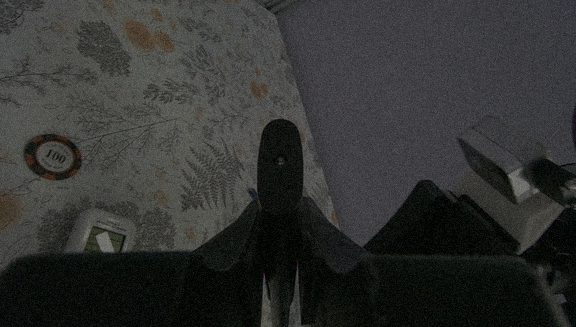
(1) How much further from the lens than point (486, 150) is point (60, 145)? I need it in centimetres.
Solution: 9.0 cm.
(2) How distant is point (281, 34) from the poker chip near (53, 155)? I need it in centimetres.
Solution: 72.3 cm.
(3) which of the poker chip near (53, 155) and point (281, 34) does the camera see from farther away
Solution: Point (281, 34).
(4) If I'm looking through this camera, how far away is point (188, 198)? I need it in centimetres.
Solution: 36.6 cm.
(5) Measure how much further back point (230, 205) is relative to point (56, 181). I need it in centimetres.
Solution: 19.1 cm.
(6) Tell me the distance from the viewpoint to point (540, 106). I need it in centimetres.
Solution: 62.5 cm.
